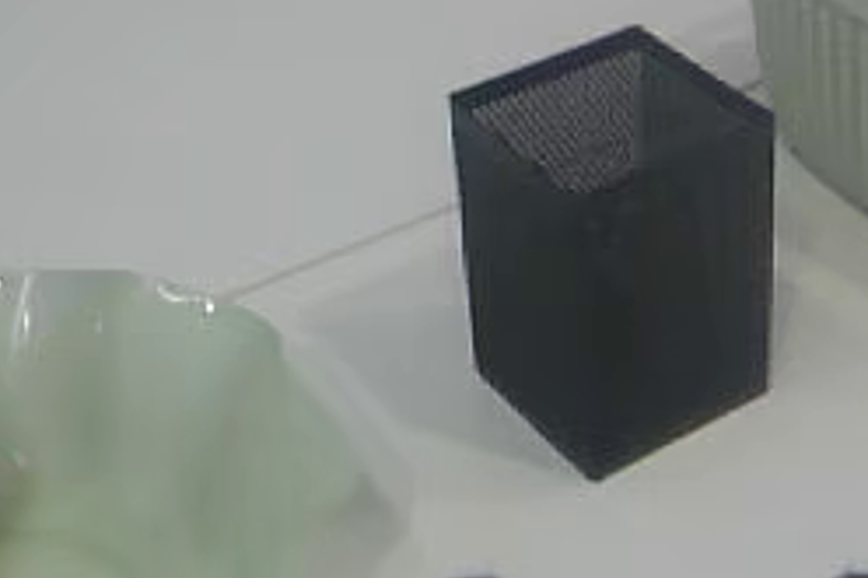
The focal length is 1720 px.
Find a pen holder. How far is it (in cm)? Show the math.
Location: (607, 355)
Edge pixels: (604, 38), (641, 454)
Apparent size = √((641 - 604)² + (454 - 38)²) = 418 px
Physical size ≈ 13.1 cm
Depth = focal length × physical size / apparent size = 1720 × 13.1 / 418 = 53.9 cm
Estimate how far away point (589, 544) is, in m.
0.512
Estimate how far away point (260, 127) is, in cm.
71.0
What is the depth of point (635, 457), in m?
0.538
